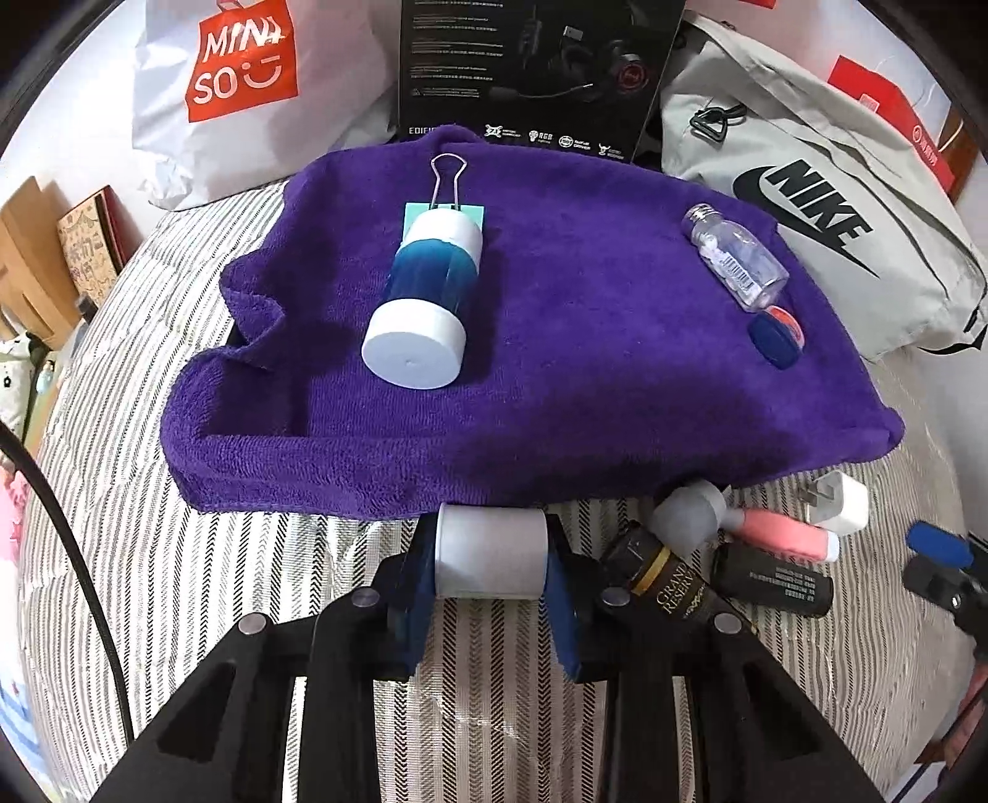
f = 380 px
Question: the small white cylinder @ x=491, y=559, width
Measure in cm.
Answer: 3.1 cm.

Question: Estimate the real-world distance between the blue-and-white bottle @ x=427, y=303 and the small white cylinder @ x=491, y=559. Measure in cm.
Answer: 8.1 cm.

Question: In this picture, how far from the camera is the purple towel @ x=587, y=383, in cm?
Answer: 15.0 cm.

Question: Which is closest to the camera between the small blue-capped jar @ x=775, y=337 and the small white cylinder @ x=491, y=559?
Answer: The small white cylinder.

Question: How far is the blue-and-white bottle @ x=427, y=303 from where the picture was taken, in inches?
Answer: 4.6 in.

